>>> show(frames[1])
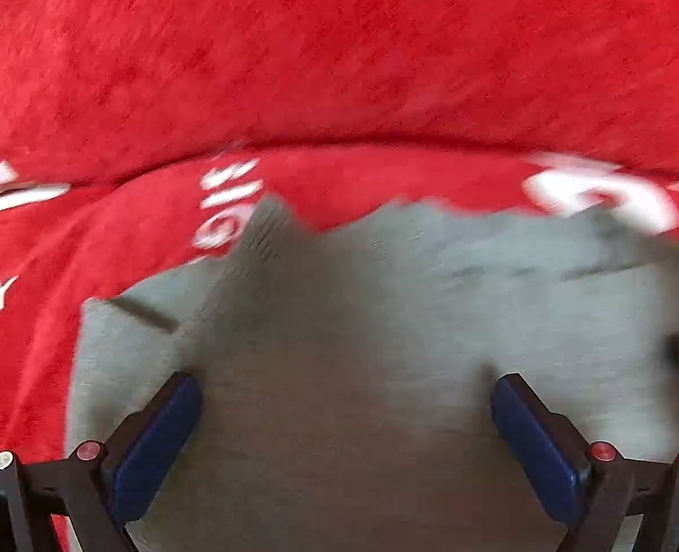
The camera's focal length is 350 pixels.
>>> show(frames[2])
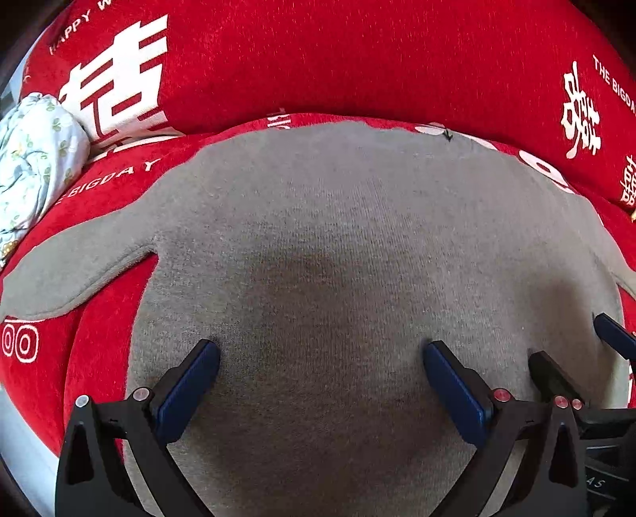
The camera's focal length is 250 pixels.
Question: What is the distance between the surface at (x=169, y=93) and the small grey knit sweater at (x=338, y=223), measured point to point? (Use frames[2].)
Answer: roughly 360 mm

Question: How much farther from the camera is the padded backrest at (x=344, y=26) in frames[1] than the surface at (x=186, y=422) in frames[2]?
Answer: 63 mm

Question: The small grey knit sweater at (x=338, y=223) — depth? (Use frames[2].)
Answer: roughly 151 mm

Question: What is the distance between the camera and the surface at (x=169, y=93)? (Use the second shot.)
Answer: roughly 249 mm

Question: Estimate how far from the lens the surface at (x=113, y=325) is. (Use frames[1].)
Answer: roughly 134 mm

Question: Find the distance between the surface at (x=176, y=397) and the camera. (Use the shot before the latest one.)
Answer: roughly 97 mm

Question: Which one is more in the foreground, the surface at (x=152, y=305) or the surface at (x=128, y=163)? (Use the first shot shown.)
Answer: the surface at (x=152, y=305)

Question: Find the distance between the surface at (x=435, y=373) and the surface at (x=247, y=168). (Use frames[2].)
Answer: roughly 201 mm

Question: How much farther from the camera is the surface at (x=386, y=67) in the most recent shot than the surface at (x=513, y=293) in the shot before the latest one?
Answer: 80 mm

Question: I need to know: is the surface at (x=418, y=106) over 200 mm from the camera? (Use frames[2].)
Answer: yes

